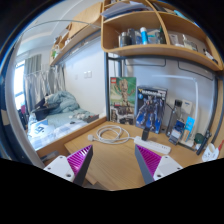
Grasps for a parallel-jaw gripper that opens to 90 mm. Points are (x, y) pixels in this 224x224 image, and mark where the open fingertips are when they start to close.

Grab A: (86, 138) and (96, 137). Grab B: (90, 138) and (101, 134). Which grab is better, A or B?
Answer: A

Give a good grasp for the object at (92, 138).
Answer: [[85, 140], [97, 137]]

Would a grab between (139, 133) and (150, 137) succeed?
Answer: Yes

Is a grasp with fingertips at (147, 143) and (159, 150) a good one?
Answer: No

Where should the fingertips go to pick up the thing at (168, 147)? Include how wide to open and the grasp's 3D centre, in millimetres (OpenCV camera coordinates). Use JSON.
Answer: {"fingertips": [[140, 132], [150, 136]], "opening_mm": 69, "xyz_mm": [182, 127, 446]}

